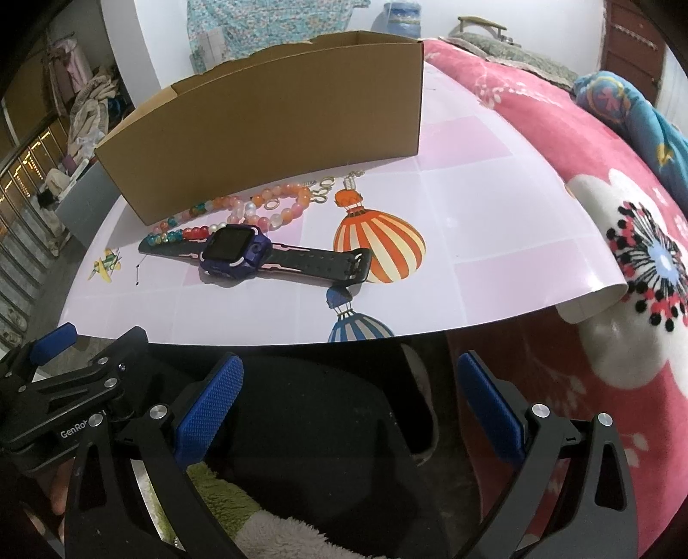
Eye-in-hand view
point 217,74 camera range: 0.273 m
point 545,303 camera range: 0.123 m
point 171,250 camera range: 0.185 m
